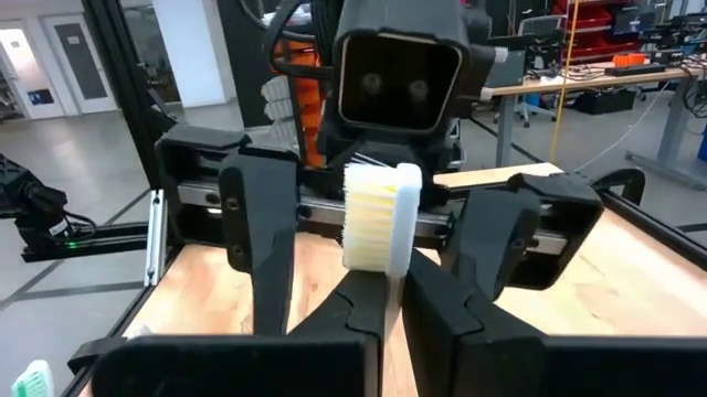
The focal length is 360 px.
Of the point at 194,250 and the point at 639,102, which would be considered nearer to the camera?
the point at 194,250

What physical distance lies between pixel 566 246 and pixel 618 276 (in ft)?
1.239

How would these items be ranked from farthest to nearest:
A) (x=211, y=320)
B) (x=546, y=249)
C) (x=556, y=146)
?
(x=556, y=146) > (x=211, y=320) > (x=546, y=249)

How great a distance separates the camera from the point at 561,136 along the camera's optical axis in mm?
3335

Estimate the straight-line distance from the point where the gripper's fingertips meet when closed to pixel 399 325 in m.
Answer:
0.325

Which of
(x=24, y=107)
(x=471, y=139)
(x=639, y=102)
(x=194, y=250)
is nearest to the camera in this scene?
(x=194, y=250)

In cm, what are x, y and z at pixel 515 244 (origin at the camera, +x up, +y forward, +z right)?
(-1.7, 13.7, 6.1)

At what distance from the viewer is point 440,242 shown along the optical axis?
0.532 ft

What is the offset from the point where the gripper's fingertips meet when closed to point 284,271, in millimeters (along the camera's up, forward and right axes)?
(-4, 5, -33)

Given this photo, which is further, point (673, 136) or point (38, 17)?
point (38, 17)

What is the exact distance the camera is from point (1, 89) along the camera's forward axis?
444.1cm

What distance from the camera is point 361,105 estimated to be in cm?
15.3

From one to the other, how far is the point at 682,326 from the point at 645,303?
0.036 m

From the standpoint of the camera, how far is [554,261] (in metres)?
0.163

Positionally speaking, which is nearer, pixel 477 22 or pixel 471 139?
pixel 477 22

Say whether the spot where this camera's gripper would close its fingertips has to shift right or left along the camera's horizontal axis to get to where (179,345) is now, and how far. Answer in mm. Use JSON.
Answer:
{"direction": "left", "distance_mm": 28}

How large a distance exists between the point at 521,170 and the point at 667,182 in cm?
244.5

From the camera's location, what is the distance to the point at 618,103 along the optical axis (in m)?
3.741

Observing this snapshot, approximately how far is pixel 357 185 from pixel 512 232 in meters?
0.078

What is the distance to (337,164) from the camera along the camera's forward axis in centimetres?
16.0

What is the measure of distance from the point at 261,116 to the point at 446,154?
468.5 cm

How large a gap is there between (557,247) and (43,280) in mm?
2731

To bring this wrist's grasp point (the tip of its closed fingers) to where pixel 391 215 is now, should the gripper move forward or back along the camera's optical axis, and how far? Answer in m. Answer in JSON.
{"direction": "back", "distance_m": 0.025}

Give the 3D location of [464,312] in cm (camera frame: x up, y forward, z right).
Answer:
(-2.1, 6.6, 2.0)

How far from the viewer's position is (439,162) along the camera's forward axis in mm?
164

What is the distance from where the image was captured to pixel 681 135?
2.415 m

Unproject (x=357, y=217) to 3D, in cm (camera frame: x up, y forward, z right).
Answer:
(-0.4, 8.6, 0.0)
